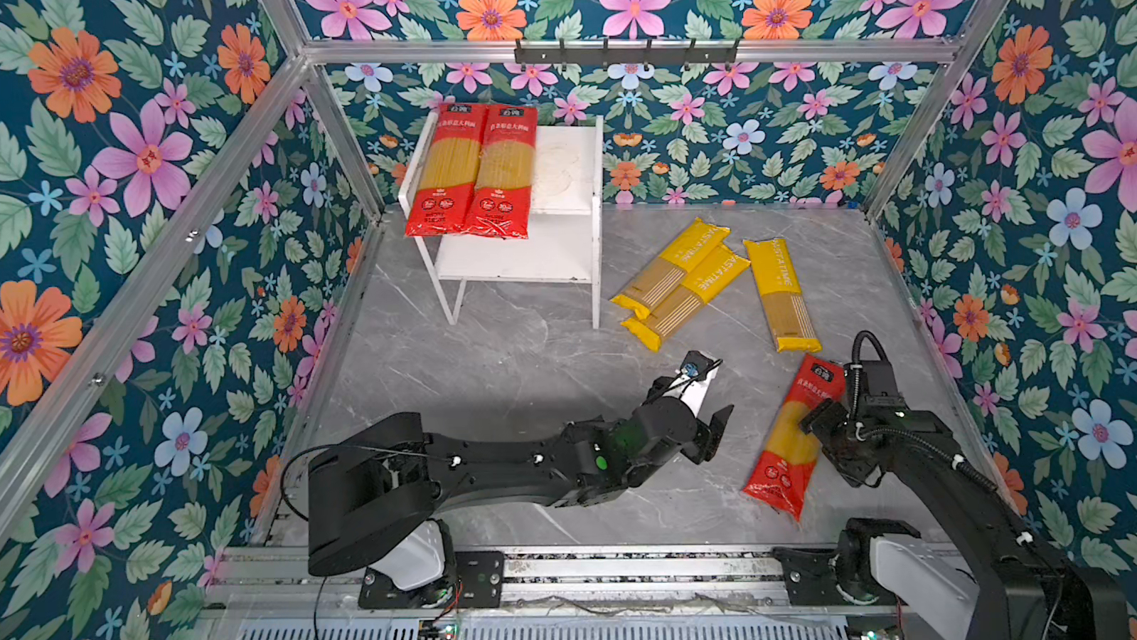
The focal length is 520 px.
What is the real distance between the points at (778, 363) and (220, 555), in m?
0.96
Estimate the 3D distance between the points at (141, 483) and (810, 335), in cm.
104.4
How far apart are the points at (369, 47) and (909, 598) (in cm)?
114.7
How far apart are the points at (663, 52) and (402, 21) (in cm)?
46.6
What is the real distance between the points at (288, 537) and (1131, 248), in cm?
125.7
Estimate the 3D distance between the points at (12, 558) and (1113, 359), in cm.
128.9
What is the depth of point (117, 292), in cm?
60.6
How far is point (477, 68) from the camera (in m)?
1.00
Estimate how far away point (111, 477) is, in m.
0.61
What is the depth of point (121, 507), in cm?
62.5
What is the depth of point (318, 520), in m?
0.44
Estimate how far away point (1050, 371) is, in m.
0.80
